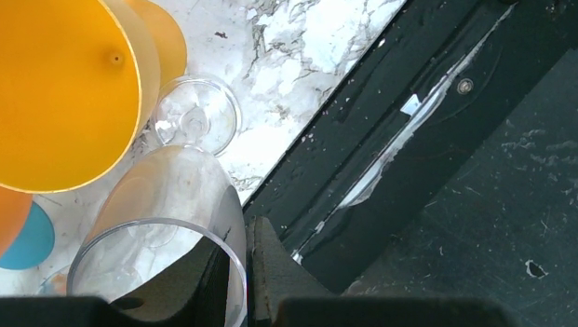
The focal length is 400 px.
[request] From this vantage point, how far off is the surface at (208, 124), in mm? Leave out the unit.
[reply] 315
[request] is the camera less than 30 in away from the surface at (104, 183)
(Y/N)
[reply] Y.
